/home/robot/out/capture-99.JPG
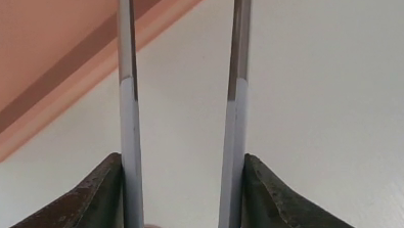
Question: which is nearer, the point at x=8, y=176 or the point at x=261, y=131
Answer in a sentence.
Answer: The point at x=261, y=131 is closest.

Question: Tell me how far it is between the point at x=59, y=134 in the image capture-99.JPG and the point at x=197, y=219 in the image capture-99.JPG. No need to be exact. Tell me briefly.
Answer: ~12 centimetres

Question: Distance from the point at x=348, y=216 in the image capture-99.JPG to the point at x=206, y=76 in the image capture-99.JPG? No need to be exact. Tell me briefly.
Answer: Close to 13 centimetres.

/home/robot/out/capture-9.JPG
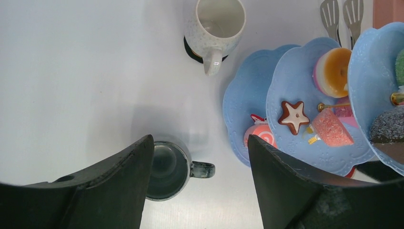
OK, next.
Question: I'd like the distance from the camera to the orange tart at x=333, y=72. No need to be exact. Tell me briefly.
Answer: 28 centimetres from the camera.

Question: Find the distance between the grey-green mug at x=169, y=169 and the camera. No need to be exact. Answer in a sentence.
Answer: It's 35 centimetres away.

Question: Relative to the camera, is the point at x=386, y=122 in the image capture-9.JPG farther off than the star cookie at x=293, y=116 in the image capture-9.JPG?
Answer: nope

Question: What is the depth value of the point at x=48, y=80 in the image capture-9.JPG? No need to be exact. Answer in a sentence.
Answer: That's 33 centimetres.

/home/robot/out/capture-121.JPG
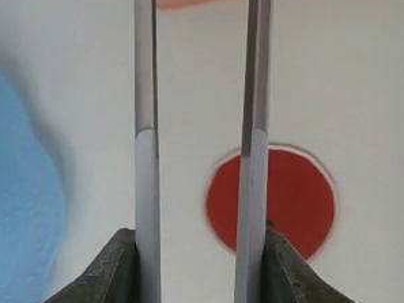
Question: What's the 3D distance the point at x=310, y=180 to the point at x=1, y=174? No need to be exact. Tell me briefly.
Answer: roughly 22 centimetres

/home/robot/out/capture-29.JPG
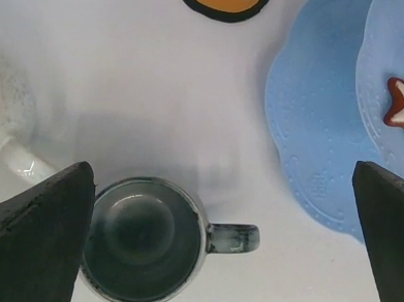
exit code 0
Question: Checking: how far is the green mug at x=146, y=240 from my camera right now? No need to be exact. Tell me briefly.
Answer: 36 centimetres or so.

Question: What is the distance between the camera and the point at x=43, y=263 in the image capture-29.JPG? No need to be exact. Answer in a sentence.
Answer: The point at x=43, y=263 in the image capture-29.JPG sits about 11 centimetres away.

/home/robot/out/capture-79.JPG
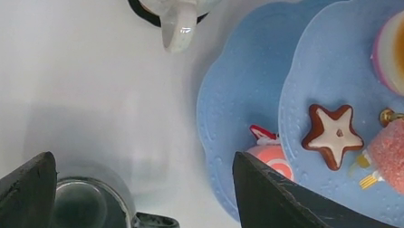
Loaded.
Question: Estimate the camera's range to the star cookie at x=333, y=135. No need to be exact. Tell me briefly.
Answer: 30 centimetres.

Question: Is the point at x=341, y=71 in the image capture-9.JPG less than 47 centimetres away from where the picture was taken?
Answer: yep

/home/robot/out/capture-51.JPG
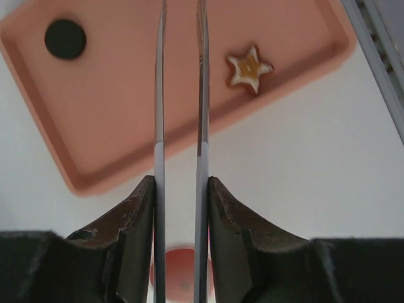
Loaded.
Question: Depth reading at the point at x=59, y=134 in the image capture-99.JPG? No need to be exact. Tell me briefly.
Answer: About 34 centimetres.

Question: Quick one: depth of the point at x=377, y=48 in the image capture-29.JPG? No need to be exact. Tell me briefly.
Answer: 29 centimetres.

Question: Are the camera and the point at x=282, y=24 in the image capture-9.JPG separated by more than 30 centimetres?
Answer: yep

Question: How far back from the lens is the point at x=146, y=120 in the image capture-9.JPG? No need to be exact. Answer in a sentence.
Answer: It's roughly 35 centimetres from the lens.

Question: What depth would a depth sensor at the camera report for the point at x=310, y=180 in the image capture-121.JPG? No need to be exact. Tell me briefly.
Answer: Estimated at 38 centimetres.

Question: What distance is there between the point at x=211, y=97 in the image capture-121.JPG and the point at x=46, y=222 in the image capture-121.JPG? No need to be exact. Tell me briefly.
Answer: 14 centimetres

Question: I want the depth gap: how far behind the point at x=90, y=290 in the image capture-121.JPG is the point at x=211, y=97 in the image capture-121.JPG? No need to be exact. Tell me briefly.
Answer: Estimated 29 centimetres.

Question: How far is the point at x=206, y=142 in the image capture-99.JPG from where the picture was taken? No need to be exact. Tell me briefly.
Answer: Maybe 31 centimetres.

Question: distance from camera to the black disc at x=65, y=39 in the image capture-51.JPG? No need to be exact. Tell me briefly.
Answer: Maybe 30 centimetres.

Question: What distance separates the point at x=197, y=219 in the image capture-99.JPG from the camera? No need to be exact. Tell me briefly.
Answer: Looks like 33 centimetres.

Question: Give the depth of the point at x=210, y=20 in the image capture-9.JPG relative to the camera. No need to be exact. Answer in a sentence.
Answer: It's about 37 centimetres away.

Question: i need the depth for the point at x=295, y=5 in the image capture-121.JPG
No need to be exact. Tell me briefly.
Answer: Close to 38 centimetres.

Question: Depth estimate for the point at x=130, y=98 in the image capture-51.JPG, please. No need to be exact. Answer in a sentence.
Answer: It's about 31 centimetres away.

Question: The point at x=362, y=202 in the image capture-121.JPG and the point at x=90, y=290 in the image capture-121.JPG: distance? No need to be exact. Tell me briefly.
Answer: About 30 centimetres apart.

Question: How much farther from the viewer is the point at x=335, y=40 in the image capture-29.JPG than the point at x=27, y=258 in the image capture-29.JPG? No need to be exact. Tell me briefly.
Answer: Estimated 28 centimetres.

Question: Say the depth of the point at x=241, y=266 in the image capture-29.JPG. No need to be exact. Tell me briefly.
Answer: Depth: 38 centimetres.

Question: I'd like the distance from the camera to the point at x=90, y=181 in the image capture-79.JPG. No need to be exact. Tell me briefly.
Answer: Close to 27 centimetres.

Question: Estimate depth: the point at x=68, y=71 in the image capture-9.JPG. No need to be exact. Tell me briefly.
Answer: Roughly 33 centimetres from the viewpoint.

